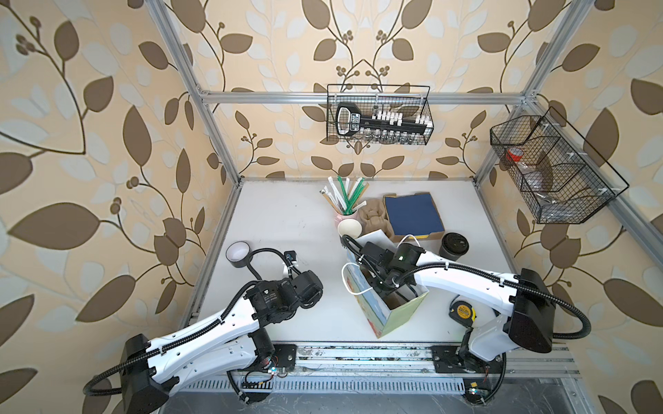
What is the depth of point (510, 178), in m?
0.804
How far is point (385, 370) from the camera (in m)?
0.745
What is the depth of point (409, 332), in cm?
80.8
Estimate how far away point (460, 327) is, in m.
0.814
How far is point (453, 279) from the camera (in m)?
0.490
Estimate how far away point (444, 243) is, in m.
0.887
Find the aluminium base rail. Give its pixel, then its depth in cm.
(382, 376), 72.7 cm
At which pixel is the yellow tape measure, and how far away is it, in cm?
(462, 311), 81.1 cm
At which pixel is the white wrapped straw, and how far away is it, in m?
(339, 197), 0.985 m
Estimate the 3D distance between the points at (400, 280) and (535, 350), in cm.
25.7
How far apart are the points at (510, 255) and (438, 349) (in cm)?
52.0
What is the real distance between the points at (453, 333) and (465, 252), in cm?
26.4
